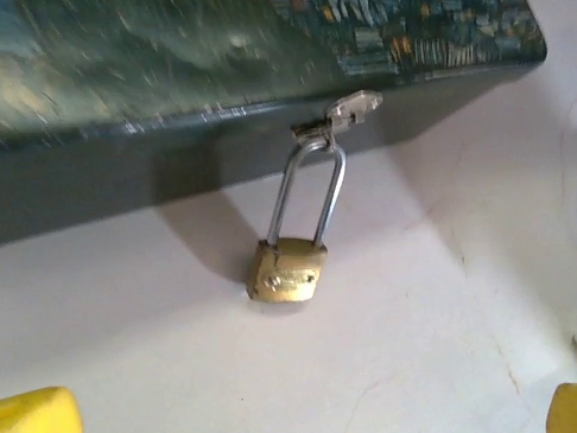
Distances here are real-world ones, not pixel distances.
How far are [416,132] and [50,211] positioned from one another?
0.629 ft

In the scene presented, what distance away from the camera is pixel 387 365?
0.740 ft

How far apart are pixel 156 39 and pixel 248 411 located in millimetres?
143

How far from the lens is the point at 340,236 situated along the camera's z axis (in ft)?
0.768

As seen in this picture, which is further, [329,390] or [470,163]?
[470,163]

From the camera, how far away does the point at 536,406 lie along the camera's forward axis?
26.4 centimetres

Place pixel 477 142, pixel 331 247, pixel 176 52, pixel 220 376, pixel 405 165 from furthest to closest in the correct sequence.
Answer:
pixel 477 142 → pixel 405 165 → pixel 331 247 → pixel 220 376 → pixel 176 52

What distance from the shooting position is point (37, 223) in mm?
157

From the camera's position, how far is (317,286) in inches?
8.67

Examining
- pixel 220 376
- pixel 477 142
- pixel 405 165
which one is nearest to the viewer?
pixel 220 376

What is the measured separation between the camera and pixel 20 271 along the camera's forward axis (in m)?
0.167

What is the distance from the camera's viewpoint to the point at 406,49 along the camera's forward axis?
0.542 feet

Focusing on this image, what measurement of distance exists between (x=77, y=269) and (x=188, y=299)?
0.043 meters

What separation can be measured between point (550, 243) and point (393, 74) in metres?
0.223

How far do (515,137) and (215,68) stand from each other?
0.274m

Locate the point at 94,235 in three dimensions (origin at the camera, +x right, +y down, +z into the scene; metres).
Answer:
(-0.075, 0.007, 0.182)

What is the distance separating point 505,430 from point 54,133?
26.3cm

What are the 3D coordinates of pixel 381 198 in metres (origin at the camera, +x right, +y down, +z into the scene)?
(0.051, -0.010, 0.254)

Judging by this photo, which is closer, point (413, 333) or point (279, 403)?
point (279, 403)

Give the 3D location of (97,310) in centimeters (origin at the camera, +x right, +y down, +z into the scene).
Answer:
(-7.1, 3.5, 17.4)

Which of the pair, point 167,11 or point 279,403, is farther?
point 279,403

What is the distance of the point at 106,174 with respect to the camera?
0.134 metres

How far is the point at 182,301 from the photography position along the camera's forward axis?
7.45 inches
